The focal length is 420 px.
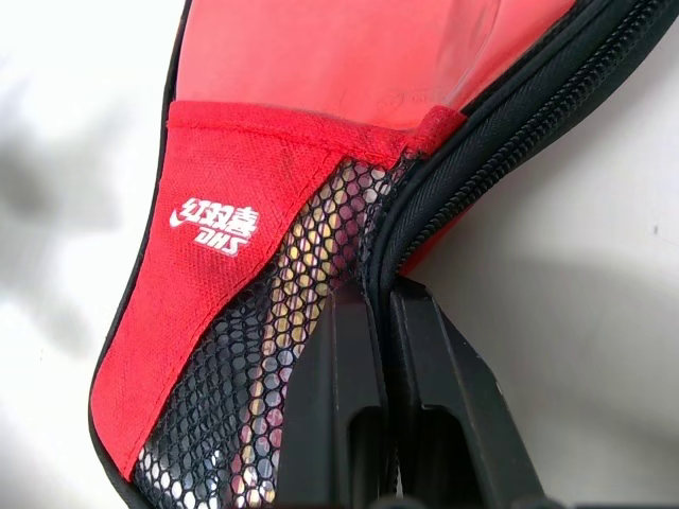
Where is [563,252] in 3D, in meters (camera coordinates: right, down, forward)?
(0.054, 0.000, 0.099)

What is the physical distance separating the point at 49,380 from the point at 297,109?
167 mm

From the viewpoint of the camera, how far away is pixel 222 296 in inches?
4.55

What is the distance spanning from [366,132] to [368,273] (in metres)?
0.04

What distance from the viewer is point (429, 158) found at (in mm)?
83

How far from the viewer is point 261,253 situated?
0.363 feet

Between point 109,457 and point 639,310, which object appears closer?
point 639,310

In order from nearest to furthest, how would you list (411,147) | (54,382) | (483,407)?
(483,407) < (411,147) < (54,382)

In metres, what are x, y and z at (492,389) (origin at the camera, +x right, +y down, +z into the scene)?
(0.024, 0.020, 0.063)

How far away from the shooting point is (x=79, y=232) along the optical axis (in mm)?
214

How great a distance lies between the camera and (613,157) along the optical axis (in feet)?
0.32

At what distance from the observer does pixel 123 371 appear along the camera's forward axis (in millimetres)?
134

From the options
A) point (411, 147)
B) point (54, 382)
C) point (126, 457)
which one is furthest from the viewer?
point (54, 382)

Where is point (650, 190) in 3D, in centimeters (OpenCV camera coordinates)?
(7.1, -1.4, 9.3)

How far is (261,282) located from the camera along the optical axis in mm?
109

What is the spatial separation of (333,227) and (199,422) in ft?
0.20

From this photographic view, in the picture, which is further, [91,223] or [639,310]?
[91,223]

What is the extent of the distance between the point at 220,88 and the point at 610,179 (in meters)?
0.12

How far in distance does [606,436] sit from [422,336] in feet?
0.18

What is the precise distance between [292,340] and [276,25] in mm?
103

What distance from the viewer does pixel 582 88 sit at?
0.265ft

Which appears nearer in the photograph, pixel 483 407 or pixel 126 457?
pixel 483 407

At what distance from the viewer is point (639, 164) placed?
95 millimetres
